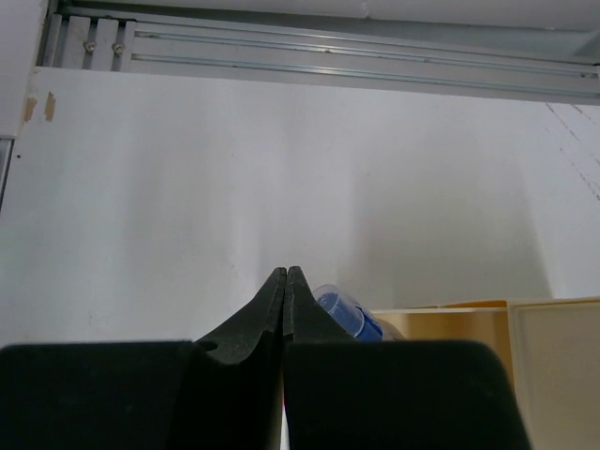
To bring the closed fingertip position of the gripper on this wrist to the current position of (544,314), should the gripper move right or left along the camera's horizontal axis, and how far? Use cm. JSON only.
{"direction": "right", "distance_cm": 12.0}

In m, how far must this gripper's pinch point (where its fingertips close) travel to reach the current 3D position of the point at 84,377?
0.118

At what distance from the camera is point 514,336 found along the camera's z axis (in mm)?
192

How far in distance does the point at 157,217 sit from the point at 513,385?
30.5cm

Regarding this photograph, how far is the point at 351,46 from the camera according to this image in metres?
0.442

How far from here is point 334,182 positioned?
14.80 inches

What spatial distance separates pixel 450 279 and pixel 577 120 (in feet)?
0.851

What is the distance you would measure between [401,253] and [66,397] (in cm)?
35.5

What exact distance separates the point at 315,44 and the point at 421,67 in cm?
12.9

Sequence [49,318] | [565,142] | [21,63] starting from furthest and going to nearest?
[565,142], [21,63], [49,318]

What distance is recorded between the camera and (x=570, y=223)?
1.296ft

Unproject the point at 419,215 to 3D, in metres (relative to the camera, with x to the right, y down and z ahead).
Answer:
(0.120, -0.013, 0.378)

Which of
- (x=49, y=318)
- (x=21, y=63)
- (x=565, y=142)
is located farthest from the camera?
(x=565, y=142)

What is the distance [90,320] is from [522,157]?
46.6 centimetres

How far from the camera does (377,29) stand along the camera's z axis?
19.82 inches

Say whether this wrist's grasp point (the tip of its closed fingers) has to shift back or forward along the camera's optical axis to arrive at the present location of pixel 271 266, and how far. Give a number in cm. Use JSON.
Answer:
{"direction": "forward", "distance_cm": 19.9}

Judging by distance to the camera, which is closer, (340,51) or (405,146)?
(405,146)

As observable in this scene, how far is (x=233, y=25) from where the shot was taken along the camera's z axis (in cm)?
43.5

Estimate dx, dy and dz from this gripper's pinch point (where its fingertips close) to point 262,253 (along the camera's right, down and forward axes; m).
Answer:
(-0.032, 0.005, 0.201)

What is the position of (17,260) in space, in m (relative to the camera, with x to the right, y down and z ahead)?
(-0.252, 0.029, 0.324)

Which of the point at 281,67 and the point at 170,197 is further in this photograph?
the point at 281,67

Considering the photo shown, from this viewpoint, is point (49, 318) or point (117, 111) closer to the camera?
point (49, 318)

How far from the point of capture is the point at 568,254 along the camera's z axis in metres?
0.386

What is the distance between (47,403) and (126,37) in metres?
0.471

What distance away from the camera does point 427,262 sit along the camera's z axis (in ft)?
1.202

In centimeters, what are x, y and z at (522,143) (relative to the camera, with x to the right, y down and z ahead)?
(24.8, -9.4, 41.3)

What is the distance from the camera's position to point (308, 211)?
1.199 ft
